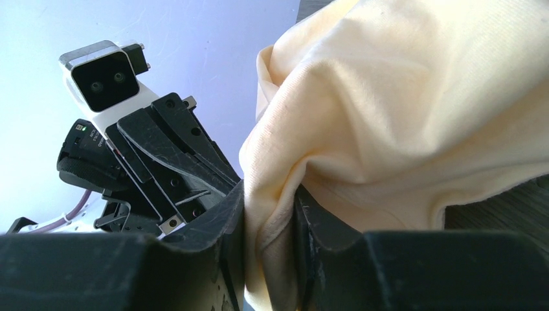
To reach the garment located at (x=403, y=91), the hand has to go right.
